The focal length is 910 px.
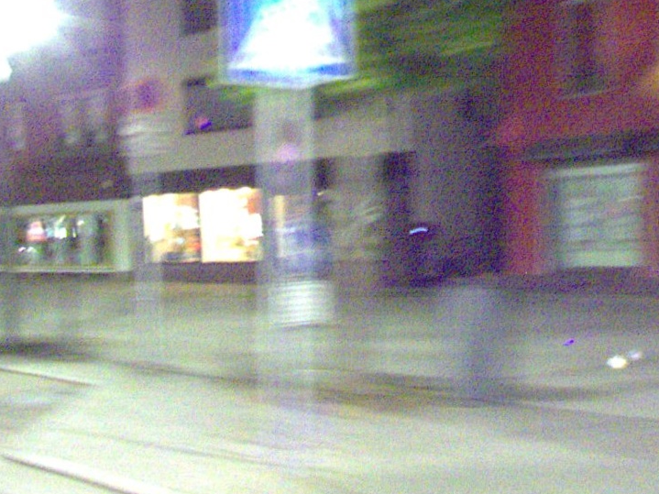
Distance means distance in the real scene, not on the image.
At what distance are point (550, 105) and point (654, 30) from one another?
2678 mm

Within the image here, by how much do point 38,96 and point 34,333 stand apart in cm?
1680

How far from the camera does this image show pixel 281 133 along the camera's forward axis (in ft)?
75.0

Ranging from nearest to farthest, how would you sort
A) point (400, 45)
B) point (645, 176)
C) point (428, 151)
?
point (400, 45)
point (645, 176)
point (428, 151)

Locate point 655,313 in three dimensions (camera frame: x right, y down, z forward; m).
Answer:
(5.32, 1.05, 14.61)

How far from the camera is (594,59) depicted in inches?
832

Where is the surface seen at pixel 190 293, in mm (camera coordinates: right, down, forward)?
(-3422, 1126, 22984)

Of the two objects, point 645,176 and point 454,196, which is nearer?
point 645,176

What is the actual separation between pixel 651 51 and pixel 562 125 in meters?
2.34

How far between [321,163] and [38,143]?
38.2 ft

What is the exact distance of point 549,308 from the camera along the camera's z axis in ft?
52.3

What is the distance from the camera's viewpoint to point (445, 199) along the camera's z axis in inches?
902

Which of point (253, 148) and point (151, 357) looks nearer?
point (151, 357)

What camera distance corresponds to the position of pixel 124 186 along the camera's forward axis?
26539 mm

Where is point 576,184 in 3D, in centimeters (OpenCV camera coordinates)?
(521, -128, 1904)

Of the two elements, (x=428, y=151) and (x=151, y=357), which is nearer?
(x=151, y=357)

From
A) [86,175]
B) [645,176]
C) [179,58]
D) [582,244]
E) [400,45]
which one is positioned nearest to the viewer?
[400,45]

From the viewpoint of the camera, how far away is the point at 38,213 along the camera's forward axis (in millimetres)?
30116

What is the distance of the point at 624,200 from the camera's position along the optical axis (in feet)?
58.4

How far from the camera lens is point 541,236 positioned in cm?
1899

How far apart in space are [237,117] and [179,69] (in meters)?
2.68

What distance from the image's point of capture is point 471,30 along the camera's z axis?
7.48 metres

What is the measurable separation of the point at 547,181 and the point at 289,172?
7.07 m
